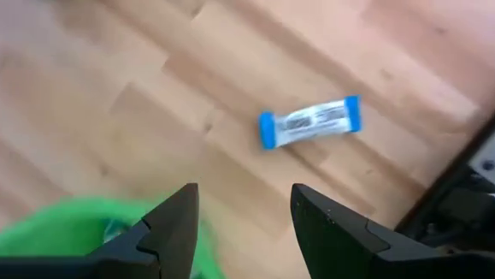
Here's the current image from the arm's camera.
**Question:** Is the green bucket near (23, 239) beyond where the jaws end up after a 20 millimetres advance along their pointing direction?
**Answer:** yep

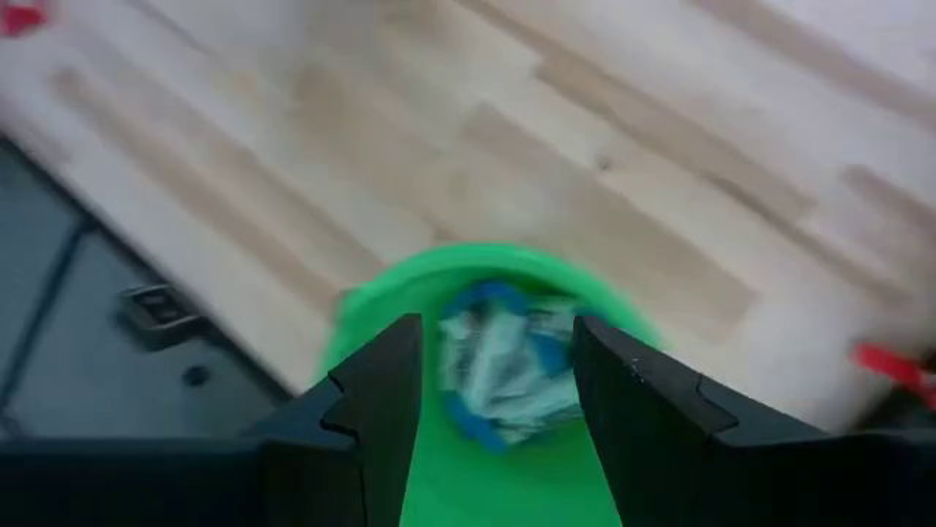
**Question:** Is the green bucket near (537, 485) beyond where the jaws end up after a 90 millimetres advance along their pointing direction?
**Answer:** yep

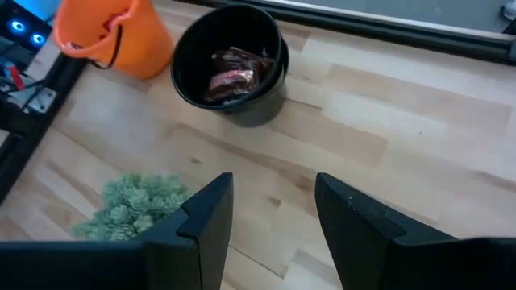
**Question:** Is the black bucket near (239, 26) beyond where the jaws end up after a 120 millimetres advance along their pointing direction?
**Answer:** yep

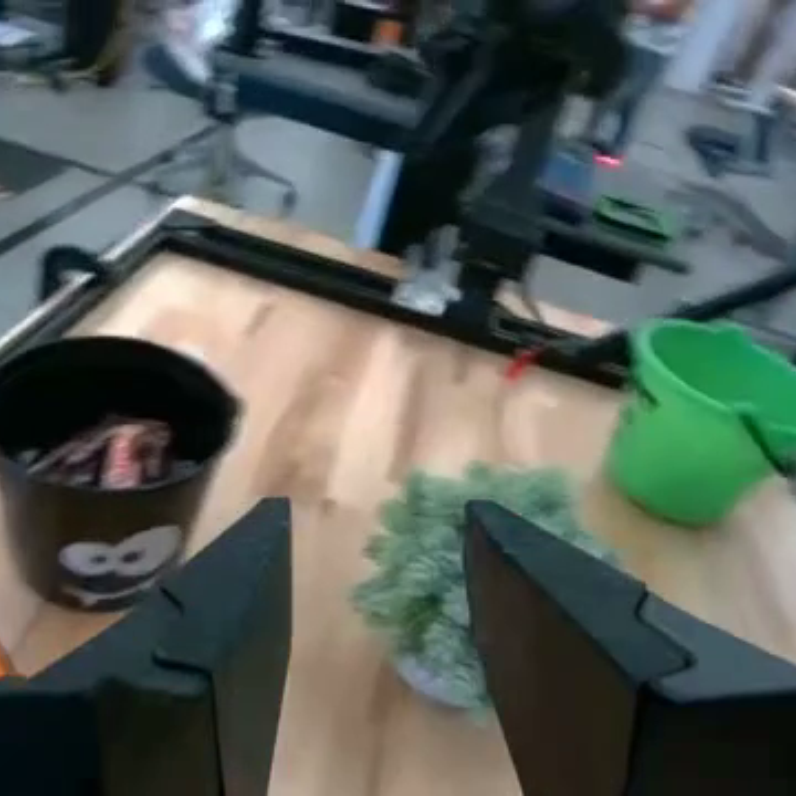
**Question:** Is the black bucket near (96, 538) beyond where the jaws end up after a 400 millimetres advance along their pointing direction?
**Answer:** nope

